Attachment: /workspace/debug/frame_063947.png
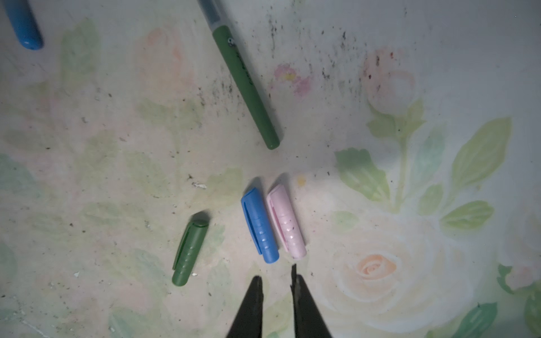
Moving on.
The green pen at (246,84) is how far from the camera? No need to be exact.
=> 5 in.
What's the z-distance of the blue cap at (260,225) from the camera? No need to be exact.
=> 6 in.
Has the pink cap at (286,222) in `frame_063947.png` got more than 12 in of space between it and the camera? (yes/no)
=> No.
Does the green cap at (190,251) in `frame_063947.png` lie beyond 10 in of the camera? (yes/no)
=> No.
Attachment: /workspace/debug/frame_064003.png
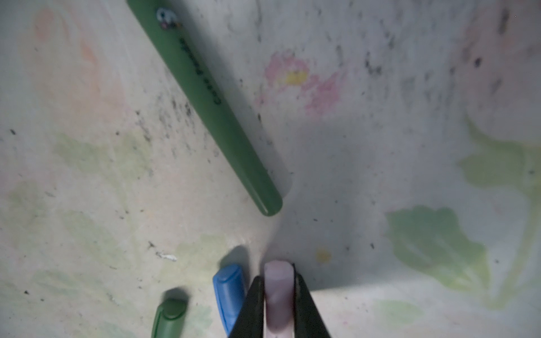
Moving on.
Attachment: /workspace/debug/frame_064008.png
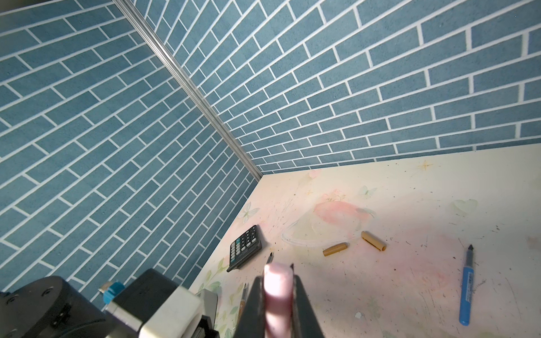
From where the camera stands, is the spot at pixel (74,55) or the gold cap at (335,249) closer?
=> The gold cap at (335,249).
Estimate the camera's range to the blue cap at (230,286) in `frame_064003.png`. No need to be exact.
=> 4 in.
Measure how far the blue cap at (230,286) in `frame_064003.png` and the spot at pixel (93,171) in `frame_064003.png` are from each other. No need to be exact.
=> 3 in.
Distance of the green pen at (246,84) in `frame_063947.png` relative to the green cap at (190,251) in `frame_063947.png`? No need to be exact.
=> 5 in.
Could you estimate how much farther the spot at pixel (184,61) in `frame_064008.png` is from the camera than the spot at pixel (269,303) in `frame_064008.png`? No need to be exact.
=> 25 in.
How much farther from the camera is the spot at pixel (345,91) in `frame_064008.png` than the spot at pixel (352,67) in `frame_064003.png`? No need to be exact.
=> 17 in.
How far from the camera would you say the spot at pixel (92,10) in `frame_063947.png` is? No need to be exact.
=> 5 in.
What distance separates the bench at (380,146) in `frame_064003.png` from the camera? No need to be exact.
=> 3 in.
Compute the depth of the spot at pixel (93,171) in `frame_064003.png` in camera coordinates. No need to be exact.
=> 4 in.
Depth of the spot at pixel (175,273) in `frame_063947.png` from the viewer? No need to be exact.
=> 6 in.
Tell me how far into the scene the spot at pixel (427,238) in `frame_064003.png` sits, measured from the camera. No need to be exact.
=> 3 in.
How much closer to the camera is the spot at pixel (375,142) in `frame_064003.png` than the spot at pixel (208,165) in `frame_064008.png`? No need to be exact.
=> 30 in.
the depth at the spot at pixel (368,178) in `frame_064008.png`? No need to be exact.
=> 22 in.
